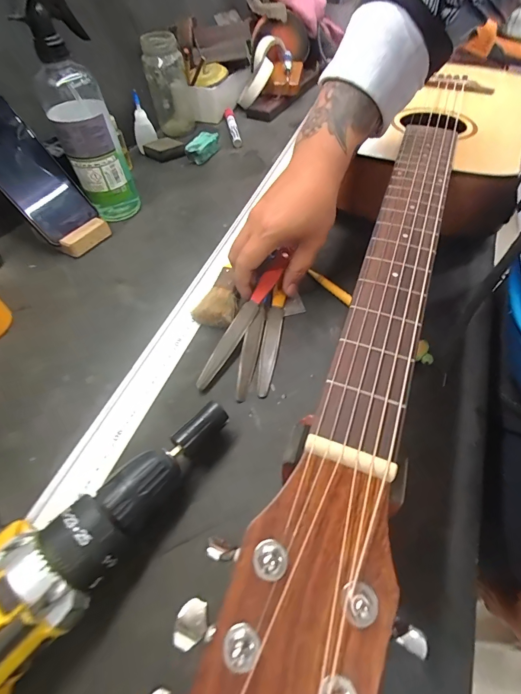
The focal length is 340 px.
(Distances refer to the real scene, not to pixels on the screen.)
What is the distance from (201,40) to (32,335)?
0.61 metres

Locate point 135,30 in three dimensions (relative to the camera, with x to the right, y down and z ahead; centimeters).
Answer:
(-21.5, -54.7, 57.5)

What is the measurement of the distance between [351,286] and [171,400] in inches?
8.64

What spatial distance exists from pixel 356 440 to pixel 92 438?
218 millimetres

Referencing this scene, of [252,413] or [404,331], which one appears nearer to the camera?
[404,331]

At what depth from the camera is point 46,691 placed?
204 mm

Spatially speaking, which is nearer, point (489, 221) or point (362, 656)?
point (362, 656)

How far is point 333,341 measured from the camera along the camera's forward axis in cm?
34.1

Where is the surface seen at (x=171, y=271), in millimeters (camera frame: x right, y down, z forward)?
(-104, -89, 403)

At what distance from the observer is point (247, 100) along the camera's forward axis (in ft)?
2.10

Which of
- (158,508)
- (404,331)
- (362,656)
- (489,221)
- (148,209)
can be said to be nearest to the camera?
(362,656)

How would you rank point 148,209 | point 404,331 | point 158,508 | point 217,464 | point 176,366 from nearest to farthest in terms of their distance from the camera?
point 404,331
point 158,508
point 217,464
point 176,366
point 148,209

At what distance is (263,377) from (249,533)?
0.17m

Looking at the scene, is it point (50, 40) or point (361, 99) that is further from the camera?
point (50, 40)

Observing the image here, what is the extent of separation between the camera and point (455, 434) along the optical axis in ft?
0.92

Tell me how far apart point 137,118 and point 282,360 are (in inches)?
19.69

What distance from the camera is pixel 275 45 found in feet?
2.19

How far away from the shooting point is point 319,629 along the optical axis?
0.473ft

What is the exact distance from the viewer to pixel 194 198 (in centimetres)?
49.9

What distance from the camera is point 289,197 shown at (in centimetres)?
30.9

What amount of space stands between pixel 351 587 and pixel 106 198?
48.8 cm

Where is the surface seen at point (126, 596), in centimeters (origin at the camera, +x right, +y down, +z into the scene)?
(-8.5, 15.9, 23.0)

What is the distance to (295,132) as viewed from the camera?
59.7 cm
